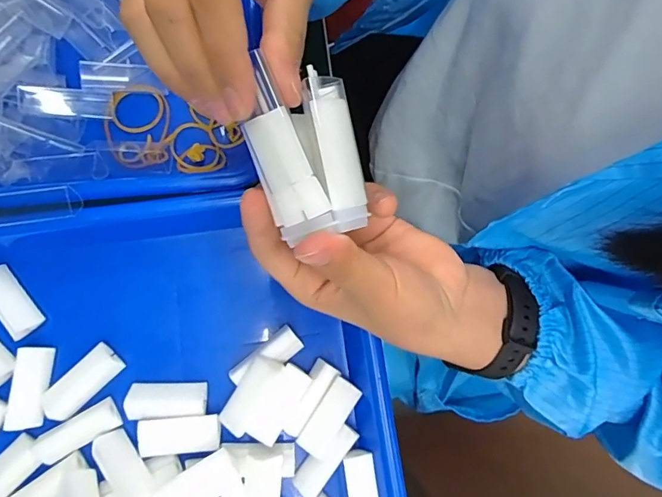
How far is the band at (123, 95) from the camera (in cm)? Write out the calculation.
Opposite edges: (110, 108), (166, 108)
Actual size ≈ 3.8 cm
Size in pixels = 166 − 110 = 56 px
Focal length ≈ 470 px
Depth = focal length × actual size ÷ size in pixels = 470 × 3.8 ÷ 56 = 31.9 cm
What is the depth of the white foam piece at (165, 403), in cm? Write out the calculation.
Opposite edges: (123, 402), (207, 400)
Actual size ≈ 5.0 cm
Size in pixels = √((207 − 123)² + (402 − 400)²) = 84 px
Depth = focal length × actual size ÷ size in pixels = 470 × 5.0 ÷ 84 = 28.0 cm
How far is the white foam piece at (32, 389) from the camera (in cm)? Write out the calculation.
Opposite edges: (36, 346), (21, 430)
Actual size ≈ 5.0 cm
Size in pixels = √((36 − 21)² + (430 − 346)²) = 85 px
Depth = focal length × actual size ÷ size in pixels = 470 × 5.0 ÷ 85 = 27.6 cm
